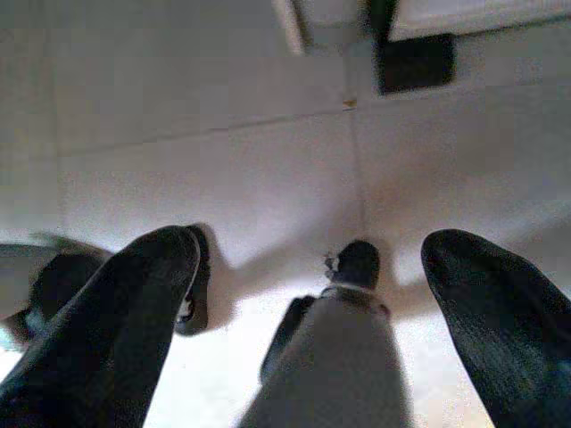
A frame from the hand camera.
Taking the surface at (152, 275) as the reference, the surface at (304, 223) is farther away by 20.2 inches.
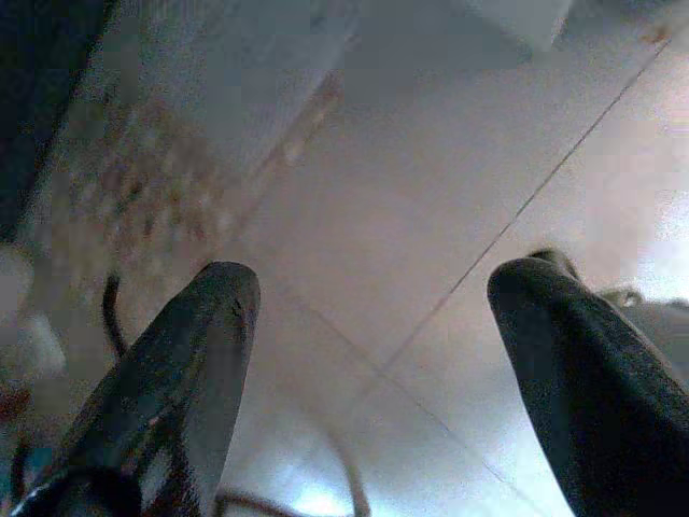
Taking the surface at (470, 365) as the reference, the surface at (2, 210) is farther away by 9.8 inches.
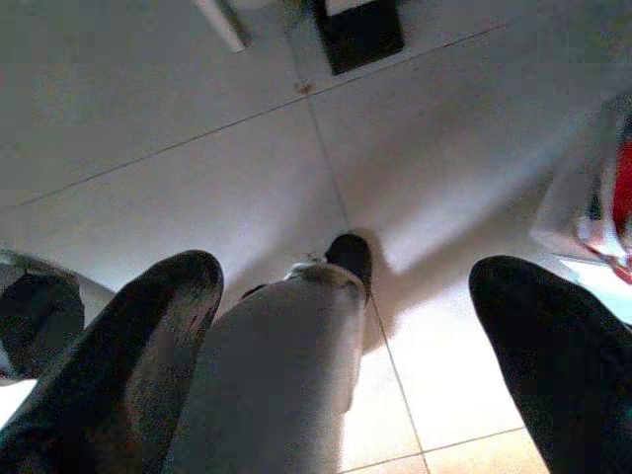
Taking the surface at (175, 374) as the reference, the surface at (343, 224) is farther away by 20.0 inches.
